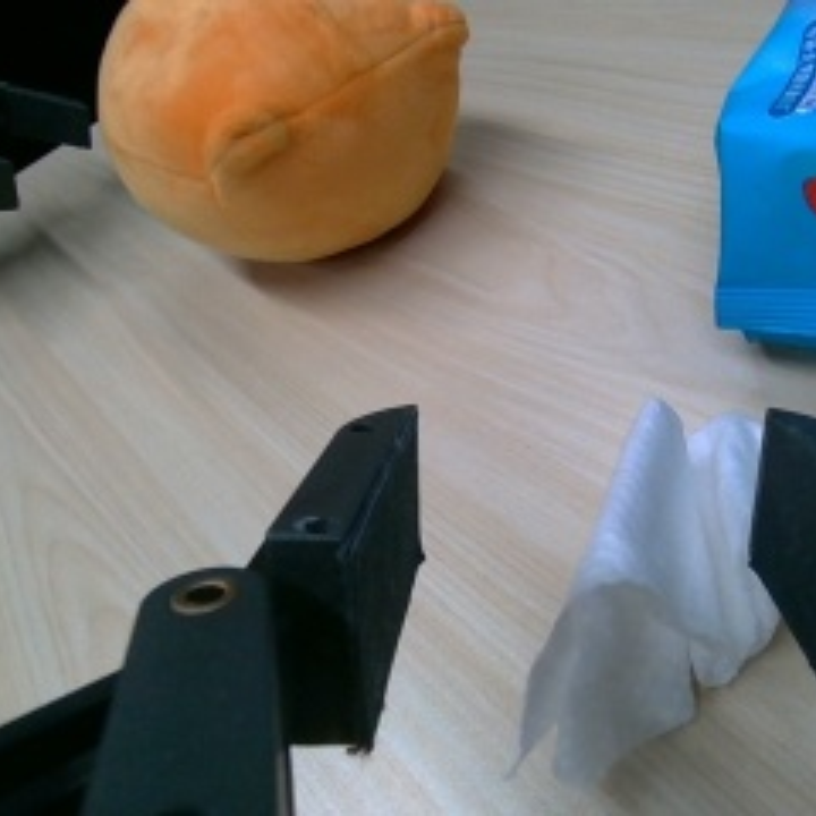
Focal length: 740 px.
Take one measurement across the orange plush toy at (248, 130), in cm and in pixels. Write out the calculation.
True size ≈ 12.3 cm
Edges: (103, 130), (450, 130)
Apparent size = 450 - 103 = 347 px
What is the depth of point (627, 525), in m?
0.14
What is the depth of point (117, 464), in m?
0.26
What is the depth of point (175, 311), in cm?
32.3
